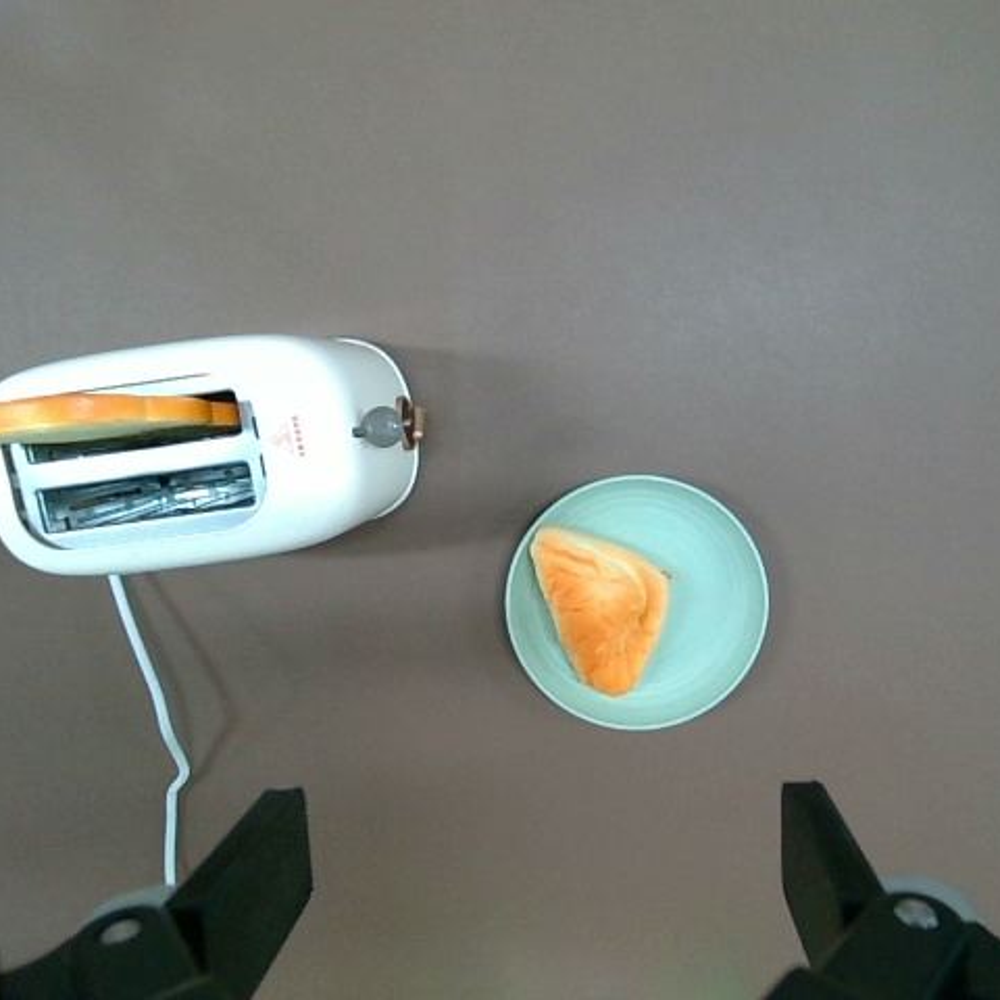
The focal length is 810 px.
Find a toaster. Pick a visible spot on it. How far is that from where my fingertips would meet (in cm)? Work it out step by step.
Where the fingertips would meet: at (552, 777), depth ≈ 15.5 cm
Toaster: at (313, 463), depth ≈ 45.9 cm
Forward = object depth − fingertip depth = 45.9 − 15.5 = 30.4 cm
Right of the fingertips ≈ -15.6 cm
Down from the fingertips ≈ -7.5 cm
Distance = √(forward² + right² + down²) = √(30.4² + (-15.6)² + (-7.5)²) = 35.0 cm
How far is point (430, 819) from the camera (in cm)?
66.3
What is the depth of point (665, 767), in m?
0.654
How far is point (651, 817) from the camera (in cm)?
66.0
